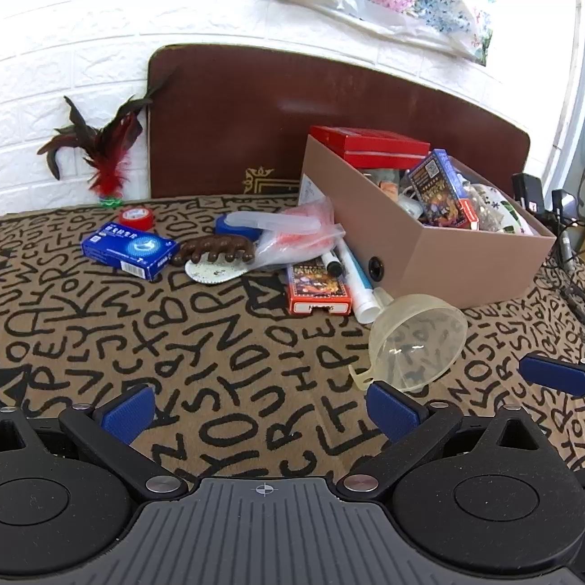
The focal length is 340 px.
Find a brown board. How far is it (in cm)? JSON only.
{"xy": [293, 117], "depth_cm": 48.5}
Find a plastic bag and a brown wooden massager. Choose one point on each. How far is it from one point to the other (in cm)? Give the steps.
Plastic bag: at (298, 239), depth ~ 34.5 cm
Brown wooden massager: at (217, 252), depth ~ 36.9 cm
Gap across the image ~ 8.8 cm
Depth gap = 36.9 - 34.5 = 2.4 cm
Straight-line distance = sqrt(gap across the image**2 + depth gap**2) = sqrt(8.8**2 + 2.4**2) = 9.1 cm
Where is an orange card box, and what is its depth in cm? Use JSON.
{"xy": [318, 288], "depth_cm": 33.4}
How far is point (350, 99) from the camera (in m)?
0.476
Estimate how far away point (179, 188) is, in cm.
52.6
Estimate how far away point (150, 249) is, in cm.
35.7
